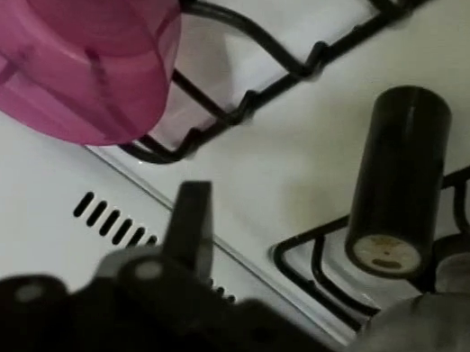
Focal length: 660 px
For the black cylinder, the width is 1.5 inches.
